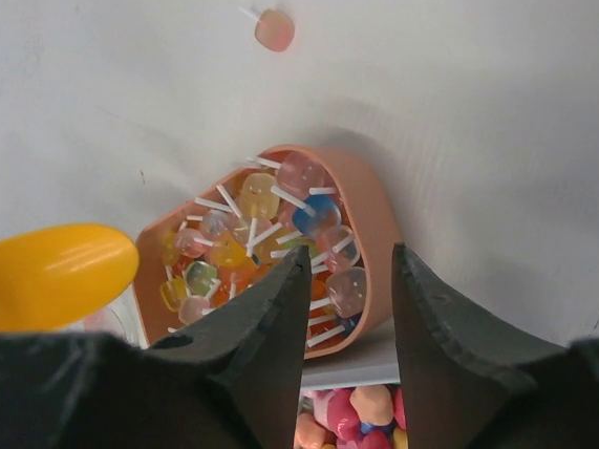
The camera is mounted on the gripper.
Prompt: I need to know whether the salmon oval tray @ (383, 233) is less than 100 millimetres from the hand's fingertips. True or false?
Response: True.

